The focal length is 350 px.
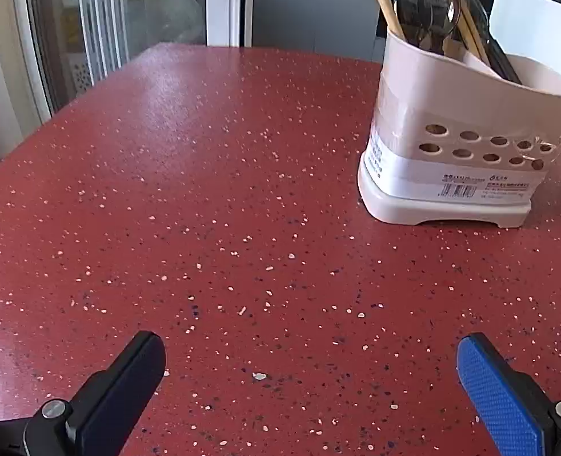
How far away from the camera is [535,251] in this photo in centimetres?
23.6

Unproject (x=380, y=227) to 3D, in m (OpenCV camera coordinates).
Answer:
(0.073, 0.000, 0.250)

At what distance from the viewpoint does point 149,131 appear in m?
0.34

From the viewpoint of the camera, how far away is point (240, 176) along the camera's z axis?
0.29 metres

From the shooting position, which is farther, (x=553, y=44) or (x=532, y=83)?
(x=553, y=44)

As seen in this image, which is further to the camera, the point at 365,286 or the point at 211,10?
the point at 211,10

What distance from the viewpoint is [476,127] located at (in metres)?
0.19

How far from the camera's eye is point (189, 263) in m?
0.22

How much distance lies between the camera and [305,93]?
0.41 meters

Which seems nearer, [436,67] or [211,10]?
[436,67]

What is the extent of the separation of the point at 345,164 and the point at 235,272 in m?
0.15

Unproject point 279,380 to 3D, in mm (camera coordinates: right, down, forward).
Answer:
(-2, 78, 170)

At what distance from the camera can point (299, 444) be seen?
5.75 inches

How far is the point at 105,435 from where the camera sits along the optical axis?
0.214 feet

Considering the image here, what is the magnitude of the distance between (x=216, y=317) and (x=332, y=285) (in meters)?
0.07

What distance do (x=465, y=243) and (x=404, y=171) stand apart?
3.07 inches

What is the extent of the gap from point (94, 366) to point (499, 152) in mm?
287

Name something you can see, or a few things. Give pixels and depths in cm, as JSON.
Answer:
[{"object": "pale pink utensil holder", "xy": [467, 151], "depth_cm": 20.5}, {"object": "red speckled table", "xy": [216, 208], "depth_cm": 26.0}]
